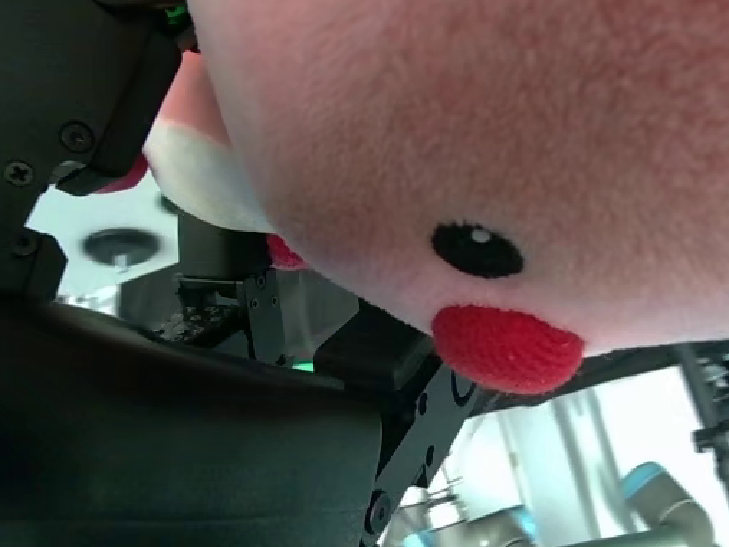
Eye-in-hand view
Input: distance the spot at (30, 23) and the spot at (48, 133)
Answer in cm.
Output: 1.3 centimetres
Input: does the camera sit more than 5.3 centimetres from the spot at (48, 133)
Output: yes
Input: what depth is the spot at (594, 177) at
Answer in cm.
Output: 6.0 centimetres
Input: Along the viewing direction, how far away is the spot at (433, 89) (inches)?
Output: 2.4 inches
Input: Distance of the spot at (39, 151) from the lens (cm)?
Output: 7.1 centimetres
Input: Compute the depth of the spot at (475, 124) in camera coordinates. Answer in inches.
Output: 2.4 inches
